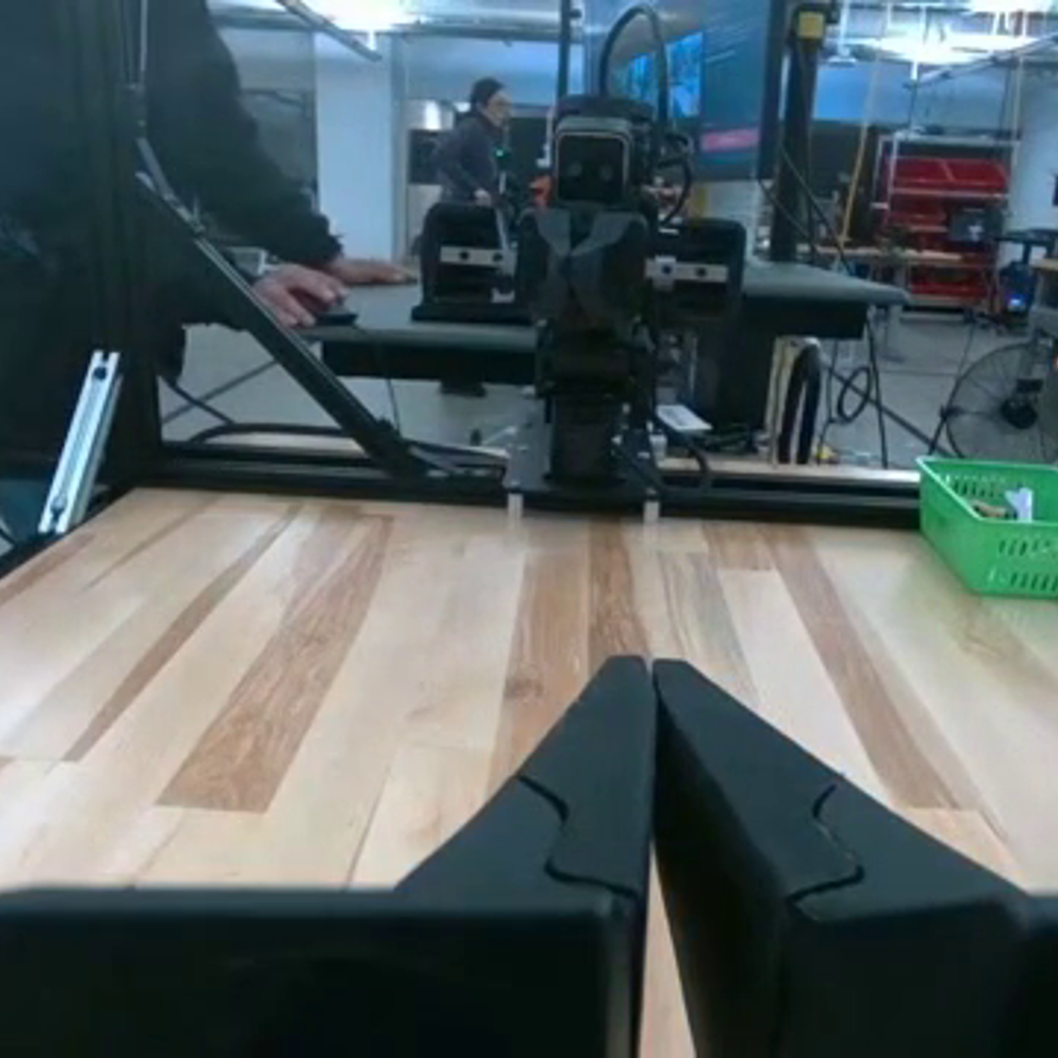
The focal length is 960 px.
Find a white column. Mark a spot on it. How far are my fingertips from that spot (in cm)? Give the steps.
Where the fingertips would meet: pixel (652, 695), depth ~ 10.9 cm
White column: pixel (1050, 104), depth ~ 472.7 cm
Forward = object depth - fingertip depth = 472.7 - 10.9 = 461.8 cm
Right of the fingertips ~ 244.0 cm
Down from the fingertips ~ -216.0 cm
Distance = sqrt(forward**2 + right**2 + down**2) = sqrt(461.8**2 + 244.0**2 + (-216.0)**2) = 565.2 cm
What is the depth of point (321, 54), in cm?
460.3
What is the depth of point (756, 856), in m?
0.07
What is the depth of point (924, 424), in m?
4.31
